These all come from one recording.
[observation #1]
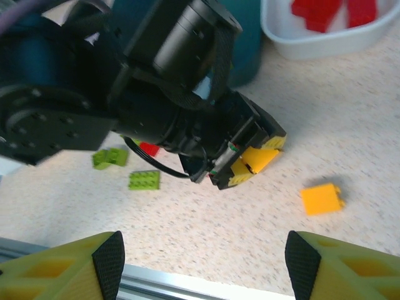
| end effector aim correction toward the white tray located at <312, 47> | 14.2 cm to the right / 5.6 cm up. |
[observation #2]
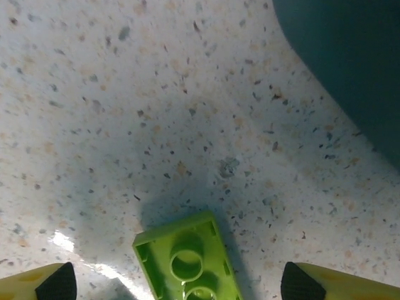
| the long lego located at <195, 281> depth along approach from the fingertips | 1.0 cm. |
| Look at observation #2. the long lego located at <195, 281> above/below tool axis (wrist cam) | 1.3 cm down. |
